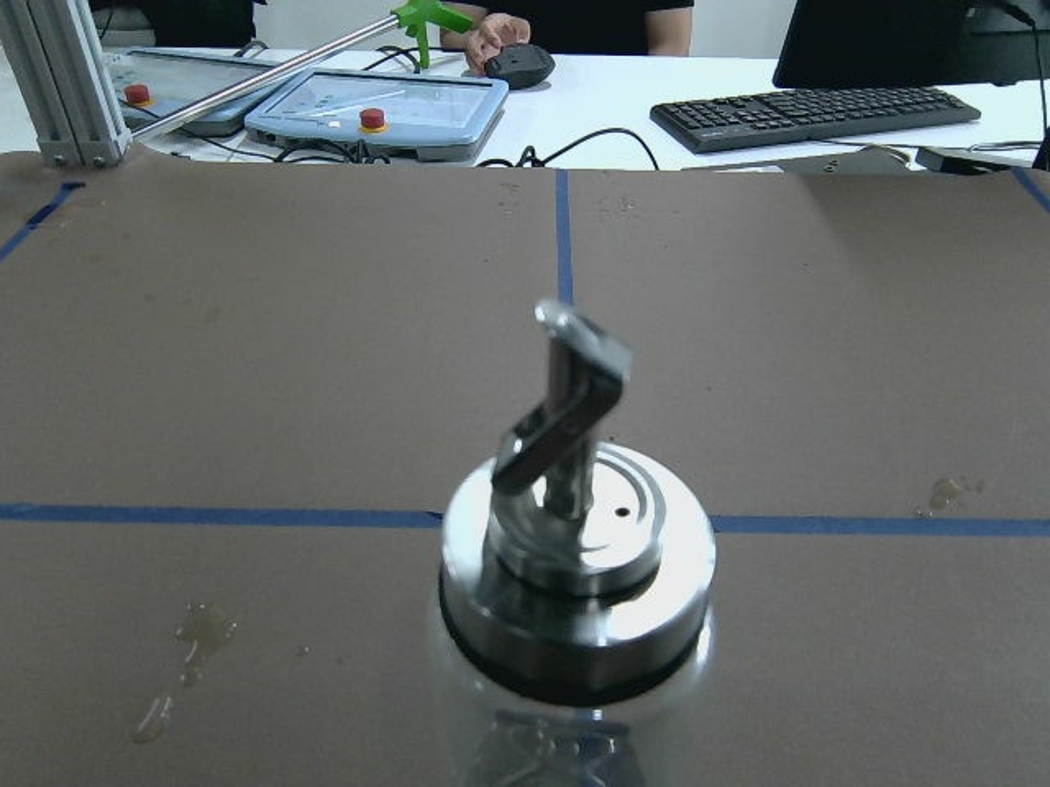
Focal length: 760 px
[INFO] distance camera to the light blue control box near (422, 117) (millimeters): 953
